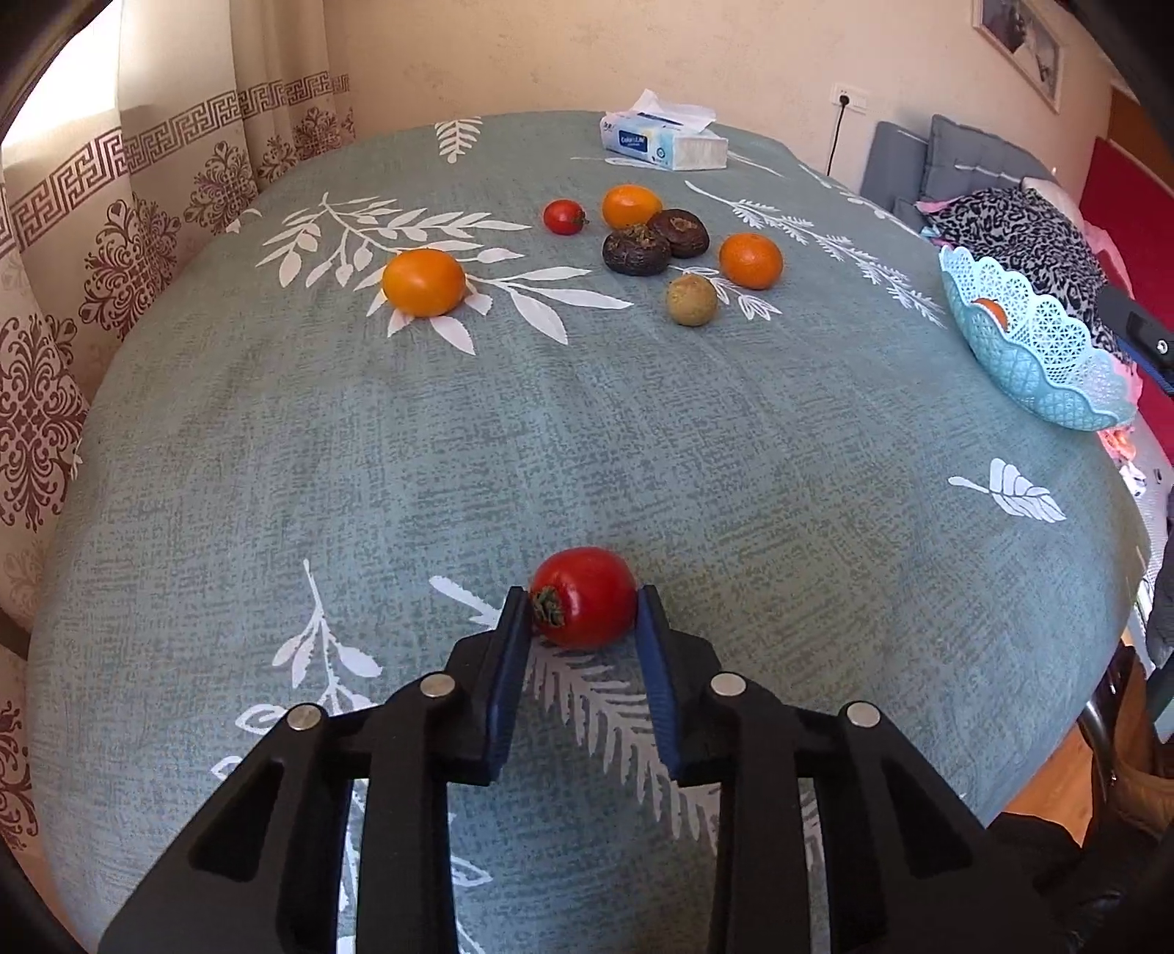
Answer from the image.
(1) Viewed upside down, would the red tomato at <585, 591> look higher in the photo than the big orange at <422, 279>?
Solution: yes
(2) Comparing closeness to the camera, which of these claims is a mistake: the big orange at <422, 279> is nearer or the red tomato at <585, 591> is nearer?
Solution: the big orange is nearer
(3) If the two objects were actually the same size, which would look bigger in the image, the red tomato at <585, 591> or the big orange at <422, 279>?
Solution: the red tomato
